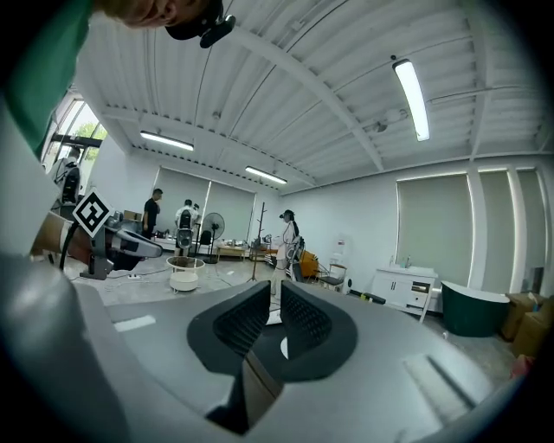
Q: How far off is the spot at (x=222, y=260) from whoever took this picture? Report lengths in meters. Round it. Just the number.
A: 3.7
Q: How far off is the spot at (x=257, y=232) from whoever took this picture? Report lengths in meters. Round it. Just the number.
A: 4.7
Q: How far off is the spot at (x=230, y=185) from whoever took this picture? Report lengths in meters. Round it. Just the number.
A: 4.2
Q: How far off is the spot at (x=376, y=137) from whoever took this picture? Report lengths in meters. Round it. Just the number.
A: 1.6
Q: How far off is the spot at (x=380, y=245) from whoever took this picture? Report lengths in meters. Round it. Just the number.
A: 2.2
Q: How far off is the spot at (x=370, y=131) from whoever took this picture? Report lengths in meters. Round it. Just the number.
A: 1.6
